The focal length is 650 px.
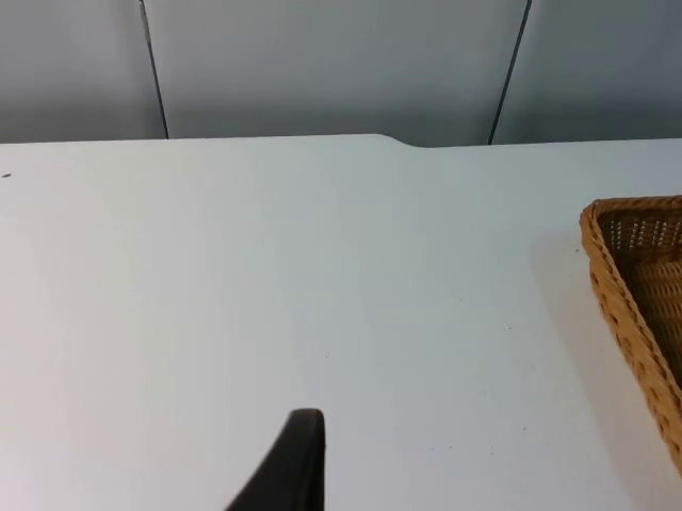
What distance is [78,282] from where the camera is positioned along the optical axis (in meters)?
0.594

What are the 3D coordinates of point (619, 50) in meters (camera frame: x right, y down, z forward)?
(0.313, -0.248, 0.753)

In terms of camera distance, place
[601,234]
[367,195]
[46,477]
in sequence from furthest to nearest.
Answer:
[367,195], [601,234], [46,477]

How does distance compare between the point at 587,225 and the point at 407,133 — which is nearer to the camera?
the point at 587,225

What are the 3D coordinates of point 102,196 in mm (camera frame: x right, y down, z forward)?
(-246, -72, 669)

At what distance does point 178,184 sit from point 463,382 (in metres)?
0.357

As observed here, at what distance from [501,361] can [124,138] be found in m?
0.522

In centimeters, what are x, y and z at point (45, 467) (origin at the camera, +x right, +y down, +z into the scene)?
(-21.8, 14.6, 48.0)

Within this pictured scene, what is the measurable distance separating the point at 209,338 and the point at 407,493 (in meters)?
0.209

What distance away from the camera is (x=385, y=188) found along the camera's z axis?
0.699 m

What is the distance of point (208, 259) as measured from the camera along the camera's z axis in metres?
0.620

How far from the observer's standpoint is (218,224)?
0.651 metres

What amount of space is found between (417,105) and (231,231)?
11.44 inches

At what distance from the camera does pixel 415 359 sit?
55.7 cm

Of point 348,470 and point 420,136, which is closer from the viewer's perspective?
point 348,470

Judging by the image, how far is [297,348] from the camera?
0.558 metres

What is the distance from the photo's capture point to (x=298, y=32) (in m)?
0.708

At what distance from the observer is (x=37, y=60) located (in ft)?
2.326

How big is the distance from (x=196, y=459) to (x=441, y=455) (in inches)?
7.27

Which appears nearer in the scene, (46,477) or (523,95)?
(46,477)

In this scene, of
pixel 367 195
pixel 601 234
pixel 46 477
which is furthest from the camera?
pixel 367 195

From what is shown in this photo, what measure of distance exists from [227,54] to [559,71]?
1.249 ft

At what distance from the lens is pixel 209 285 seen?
1.962ft
